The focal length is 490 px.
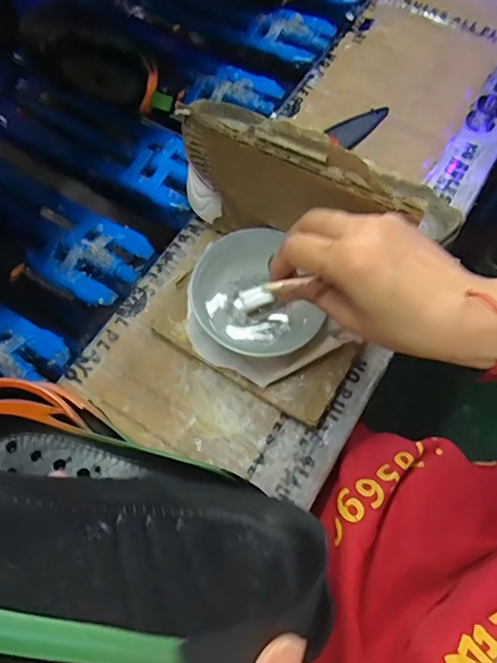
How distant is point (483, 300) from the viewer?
0.820 feet

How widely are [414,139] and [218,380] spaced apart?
1.148ft

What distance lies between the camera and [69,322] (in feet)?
2.325

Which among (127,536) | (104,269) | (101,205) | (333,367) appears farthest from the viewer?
(101,205)

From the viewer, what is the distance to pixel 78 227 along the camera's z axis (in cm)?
52.7

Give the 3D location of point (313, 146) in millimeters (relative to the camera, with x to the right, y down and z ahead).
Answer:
(39, -111, 292)

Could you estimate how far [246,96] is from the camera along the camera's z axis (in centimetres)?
61.7

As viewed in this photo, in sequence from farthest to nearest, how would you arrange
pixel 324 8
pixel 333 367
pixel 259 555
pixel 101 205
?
pixel 101 205 > pixel 324 8 > pixel 333 367 > pixel 259 555

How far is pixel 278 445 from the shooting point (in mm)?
411

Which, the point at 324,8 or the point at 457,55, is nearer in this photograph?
the point at 457,55

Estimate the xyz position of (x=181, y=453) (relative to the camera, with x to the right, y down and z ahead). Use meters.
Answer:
(-0.055, 0.100, 0.402)

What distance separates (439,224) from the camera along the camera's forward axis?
16.58 inches

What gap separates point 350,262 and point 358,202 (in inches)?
2.82

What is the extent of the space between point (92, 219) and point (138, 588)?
44.5 cm

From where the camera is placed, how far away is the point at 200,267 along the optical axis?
404 millimetres

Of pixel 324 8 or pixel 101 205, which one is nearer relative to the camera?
pixel 324 8

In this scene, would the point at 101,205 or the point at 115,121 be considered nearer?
the point at 115,121

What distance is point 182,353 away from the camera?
43.3 centimetres

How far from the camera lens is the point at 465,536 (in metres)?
0.401

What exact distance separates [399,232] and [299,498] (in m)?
0.231

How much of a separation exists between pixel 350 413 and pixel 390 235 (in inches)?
7.91

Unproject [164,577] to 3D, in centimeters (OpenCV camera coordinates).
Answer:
(-3.3, 9.7, 19.3)

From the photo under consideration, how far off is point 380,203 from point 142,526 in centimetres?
22.7
